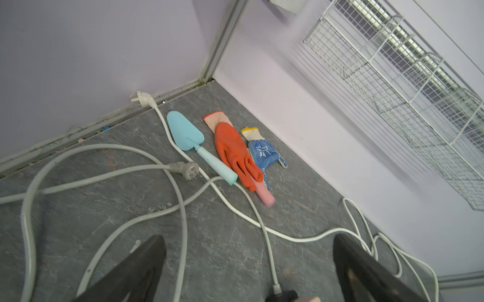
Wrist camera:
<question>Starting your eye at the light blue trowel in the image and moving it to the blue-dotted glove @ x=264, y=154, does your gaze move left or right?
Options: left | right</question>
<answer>right</answer>
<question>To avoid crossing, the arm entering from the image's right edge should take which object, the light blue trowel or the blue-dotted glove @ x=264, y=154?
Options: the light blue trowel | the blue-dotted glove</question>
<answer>the blue-dotted glove</answer>
